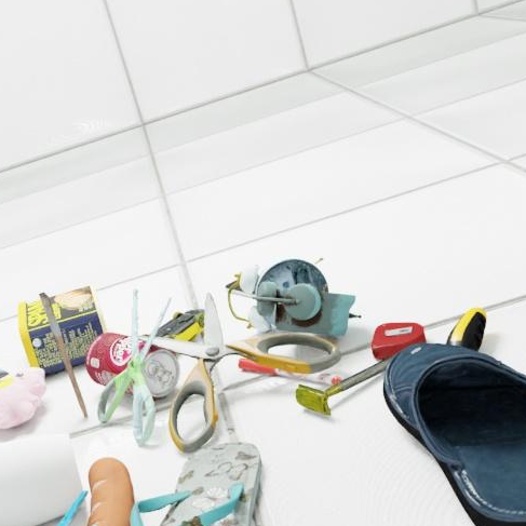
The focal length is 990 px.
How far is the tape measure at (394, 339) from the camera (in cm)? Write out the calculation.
Edges: (371, 349), (422, 326)
Real span across the view ≈ 5.7 cm
Span in pixels = √((422 − 371)² + (349 − 326)²) = 56 px
Distance from the camera = focal length × real span ÷ span in pixels = 990 × 5.7 ÷ 56 = 100.8 cm
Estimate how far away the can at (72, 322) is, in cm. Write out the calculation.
Edges: (22, 342), (102, 319)
Real span across the view ≈ 10.7 cm
Span in pixels = √((102 − 22)² + (342 − 319)²) = 83 px
Distance from the camera = focal length × real span ÷ span in pixels = 990 × 10.7 ÷ 83 = 127.6 cm
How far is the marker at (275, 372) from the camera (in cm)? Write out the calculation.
Edges: (238, 364), (341, 381)
Real span across the view ≈ 10.8 cm
Span in pixels = √((341 − 238)² + (381 − 364)²) = 104 px
Distance from the camera = focal length × real span ÷ span in pixels = 990 × 10.8 ÷ 104 = 102.8 cm
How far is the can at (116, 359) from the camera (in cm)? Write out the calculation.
Edges: (87, 351), (179, 376)
Real span across the view ≈ 10.6 cm
Span in pixels = √((179 − 87)² + (376 − 351)²) = 95 px
Distance from the camera = focal length × real span ÷ span in pixels = 990 × 10.6 ÷ 95 = 110.5 cm
